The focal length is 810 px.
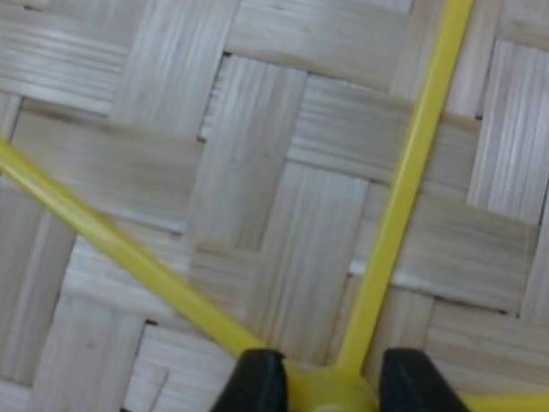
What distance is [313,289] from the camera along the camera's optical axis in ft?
0.394

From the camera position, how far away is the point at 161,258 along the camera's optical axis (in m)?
0.123

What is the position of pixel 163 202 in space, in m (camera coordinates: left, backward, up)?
(0.017, -0.123, 0.001)

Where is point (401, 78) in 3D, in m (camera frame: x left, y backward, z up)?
(-0.019, -0.121, 0.019)

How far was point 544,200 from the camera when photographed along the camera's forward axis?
0.120 m

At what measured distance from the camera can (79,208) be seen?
0.121 metres

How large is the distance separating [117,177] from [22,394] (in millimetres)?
35

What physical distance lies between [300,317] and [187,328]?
0.055 feet

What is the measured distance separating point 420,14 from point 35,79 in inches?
2.31

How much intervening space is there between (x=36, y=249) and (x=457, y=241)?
0.205 ft

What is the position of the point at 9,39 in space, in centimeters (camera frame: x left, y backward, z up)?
(4.0, -12.4, 2.5)

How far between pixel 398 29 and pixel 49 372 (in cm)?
7.3

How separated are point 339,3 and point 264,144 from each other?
24mm

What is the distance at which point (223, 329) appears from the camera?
0.121 m

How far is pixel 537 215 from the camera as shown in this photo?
120mm

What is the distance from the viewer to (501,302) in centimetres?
12.1

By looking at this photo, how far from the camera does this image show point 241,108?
0.396ft

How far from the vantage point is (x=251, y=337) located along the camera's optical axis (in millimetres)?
121
